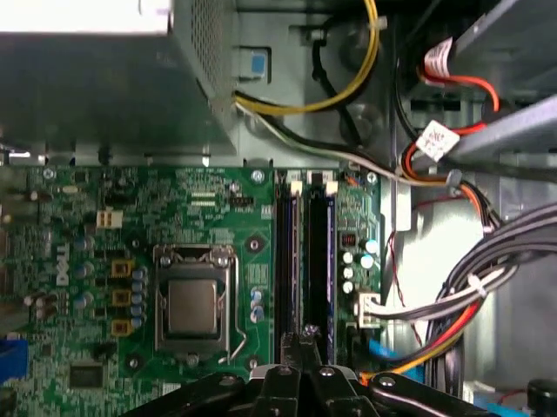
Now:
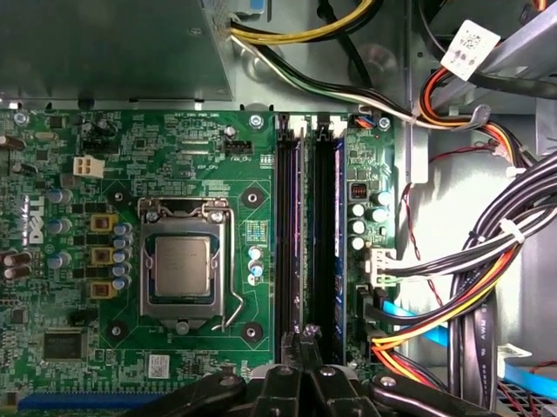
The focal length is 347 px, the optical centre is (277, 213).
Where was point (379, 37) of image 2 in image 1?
[368, 99]
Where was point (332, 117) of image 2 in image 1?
[325, 172]
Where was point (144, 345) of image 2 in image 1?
[158, 375]
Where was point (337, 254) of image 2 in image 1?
[328, 299]
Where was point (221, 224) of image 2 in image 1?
[226, 269]
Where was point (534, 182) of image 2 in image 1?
[497, 244]
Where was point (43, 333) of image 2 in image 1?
[68, 365]
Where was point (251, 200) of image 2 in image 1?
[253, 246]
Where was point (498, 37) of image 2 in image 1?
[458, 137]
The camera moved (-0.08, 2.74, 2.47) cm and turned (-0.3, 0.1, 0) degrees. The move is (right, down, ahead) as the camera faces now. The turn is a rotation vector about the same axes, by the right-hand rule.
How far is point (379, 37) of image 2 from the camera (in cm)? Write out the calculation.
Match in image 1: (368, 99)
Lens distortion: small
With the camera's turn undone = (368, 99) rotated by (0.3, -0.1, 0) degrees = (368, 97)
Parallax in y = 97 − 37 = 60 px
Pixels from centre = 97 − 213 = -116 px
Depth = (focal length × move down − pixels from centre × move ahead) ÷ parallax = (347 × 2.74 − (-116) × 2.47) ÷ 60 = (950.78 − (-286.52)) ÷ 60 = 1237.3 ÷ 60 = 20.6 cm
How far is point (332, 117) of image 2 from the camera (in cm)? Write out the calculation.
Match in image 1: (325, 172)
Lens distortion: small
With the camera's turn undone = (325, 172) rotated by (0.3, -0.1, 0) degrees = (324, 170)
Parallax in y = 170 − 117 = 53 px
Pixels from centre = 170 − 213 = -43 px
Depth = (focal length × move down − pixels from centre × move ahead) ÷ parallax = (347 × 2.74 − (-43) × 2.47) ÷ 53 = (950.78 − (-106.21)) ÷ 53 = 1056.99 ÷ 53 = 19.9 cm
